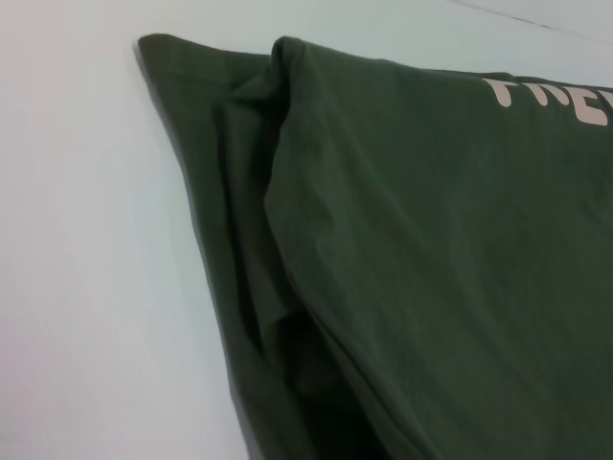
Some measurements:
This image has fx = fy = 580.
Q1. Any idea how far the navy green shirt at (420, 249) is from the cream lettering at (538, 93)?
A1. 168mm

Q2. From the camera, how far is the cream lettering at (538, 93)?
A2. 359mm

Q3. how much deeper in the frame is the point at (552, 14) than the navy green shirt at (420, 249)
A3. 200mm

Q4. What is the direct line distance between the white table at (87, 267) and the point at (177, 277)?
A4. 31mm

